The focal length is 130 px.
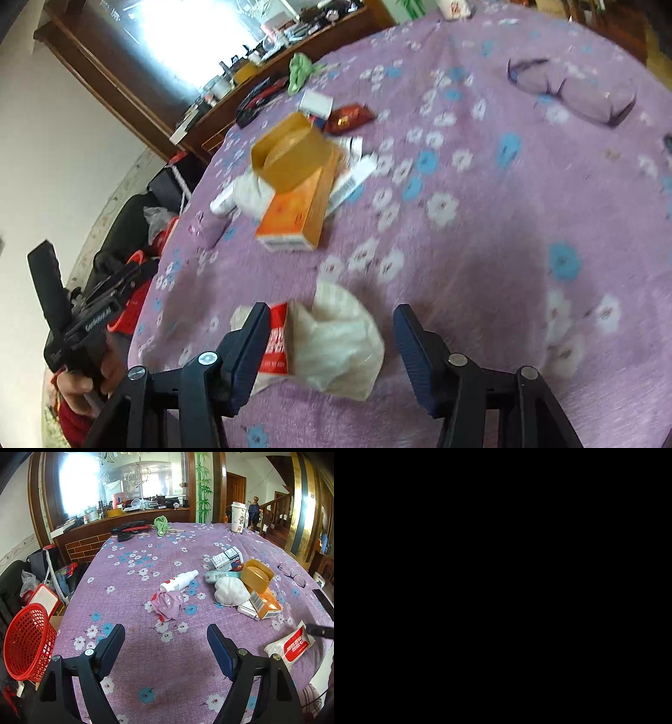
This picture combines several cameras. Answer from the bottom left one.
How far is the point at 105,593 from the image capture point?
0.271 meters

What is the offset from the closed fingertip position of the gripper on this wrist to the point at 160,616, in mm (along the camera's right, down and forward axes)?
(-10, 10, 92)

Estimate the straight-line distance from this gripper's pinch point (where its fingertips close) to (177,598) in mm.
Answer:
73

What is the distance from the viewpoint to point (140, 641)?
0.615ft

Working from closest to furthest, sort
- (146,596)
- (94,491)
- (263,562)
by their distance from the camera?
(146,596)
(263,562)
(94,491)

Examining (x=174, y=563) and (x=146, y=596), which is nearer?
(x=146, y=596)

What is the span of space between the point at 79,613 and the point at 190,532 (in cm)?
56.4

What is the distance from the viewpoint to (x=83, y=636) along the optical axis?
0.613 feet

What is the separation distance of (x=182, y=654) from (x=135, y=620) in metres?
0.100

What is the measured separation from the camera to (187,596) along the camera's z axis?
0.255 meters

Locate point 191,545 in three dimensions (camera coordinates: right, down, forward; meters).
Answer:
(0.094, -0.166, 0.444)

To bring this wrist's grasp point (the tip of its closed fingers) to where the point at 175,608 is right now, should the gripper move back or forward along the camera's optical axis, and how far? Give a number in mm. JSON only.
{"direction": "forward", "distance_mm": 65}

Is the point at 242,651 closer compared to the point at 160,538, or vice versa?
the point at 242,651

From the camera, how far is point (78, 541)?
2.695 ft

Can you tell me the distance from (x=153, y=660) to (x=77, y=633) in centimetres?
15.4

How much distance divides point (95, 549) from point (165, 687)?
1.036 meters

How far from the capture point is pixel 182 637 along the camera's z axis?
0.190 metres

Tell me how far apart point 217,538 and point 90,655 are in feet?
1.951

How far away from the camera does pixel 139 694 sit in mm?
125

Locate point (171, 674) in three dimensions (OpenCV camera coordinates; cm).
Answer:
(0.7, 11.2, 14.7)

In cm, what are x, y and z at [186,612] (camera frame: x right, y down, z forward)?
(3.5, 3.8, 22.5)

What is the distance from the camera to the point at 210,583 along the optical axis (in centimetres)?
26.6

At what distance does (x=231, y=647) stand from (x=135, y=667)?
138mm

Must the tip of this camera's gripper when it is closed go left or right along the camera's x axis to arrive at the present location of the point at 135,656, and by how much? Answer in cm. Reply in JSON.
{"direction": "left", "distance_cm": 4.5}

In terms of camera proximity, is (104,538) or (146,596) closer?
(146,596)

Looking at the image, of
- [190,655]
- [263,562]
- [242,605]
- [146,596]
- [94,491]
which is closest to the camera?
[190,655]

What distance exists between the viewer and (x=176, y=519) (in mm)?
819
